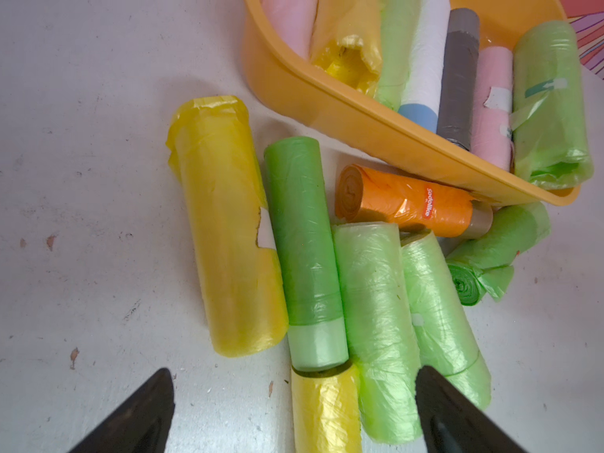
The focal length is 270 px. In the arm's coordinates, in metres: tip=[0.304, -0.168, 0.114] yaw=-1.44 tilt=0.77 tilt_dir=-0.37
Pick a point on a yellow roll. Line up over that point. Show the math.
Yellow roll: at (326, 408)
Spot straight below the gripper: (247, 349)
Gap right in the image ~ 0.051 m
Gap up in the image ~ -0.037 m
Image right, in the arm's axes = (cos(yaw), sin(yaw)) = (cos(-1.44), sin(-1.44)) = (0.130, -0.991)
Image up, in the arm's axes = (-sin(yaw), cos(yaw)) = (0.991, 0.130)
Move = gap right * image right + gap up * image up = 0.051 * (0.130, -0.991) + (-0.037) * (0.991, 0.130) = (-0.030, -0.055) m
New position = tip + move = (0.304, -0.168) + (-0.030, -0.055) = (0.274, -0.223) m
Distance to move = sqrt((-0.030)**2 + (-0.055)**2) = 0.063 m
Already lined up (within 0.02 m)? 0.063 >= 0.02, so no
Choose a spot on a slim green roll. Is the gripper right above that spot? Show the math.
Slim green roll: at (384, 350)
Spot straight below the gripper: (247, 349)
Gap right in the image ~ 0.093 m
Gap up in the image ~ -0.008 m
Image right, in the arm's axes = (cos(yaw), sin(yaw)) = (cos(-1.44), sin(-1.44)) = (0.130, -0.991)
Image up, in the arm's axes = (-sin(yaw), cos(yaw)) = (0.991, 0.130)
Move = gap right * image right + gap up * image up = 0.093 * (0.130, -0.991) + (-0.008) * (0.991, 0.130) = (0.004, -0.093) m
New position = tip + move = (0.304, -0.168) + (0.004, -0.093) = (0.308, -0.261) m
Distance to move = sqrt(0.004**2 + (-0.093)**2) = 0.093 m
Lined up (within 0.02 m)? 0.093 >= 0.02, so no
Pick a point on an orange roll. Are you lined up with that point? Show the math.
Orange roll: at (376, 195)
Spot straight below the gripper: (247, 349)
Gap right in the image ~ 0.094 m
Gap up in the image ~ 0.095 m
Image right, in the arm's axes = (cos(yaw), sin(yaw)) = (cos(-1.44), sin(-1.44)) = (0.130, -0.991)
Image up, in the arm's axes = (-sin(yaw), cos(yaw)) = (0.991, 0.130)
Move = gap right * image right + gap up * image up = 0.094 * (0.130, -0.991) + 0.095 * (0.991, 0.130) = (0.106, -0.081) m
New position = tip + move = (0.304, -0.168) + (0.106, -0.081) = (0.410, -0.249) m
Distance to move = sqrt(0.106**2 + (-0.081)**2) = 0.133 m
Lined up (within 0.02 m)? 0.133 >= 0.02, so no
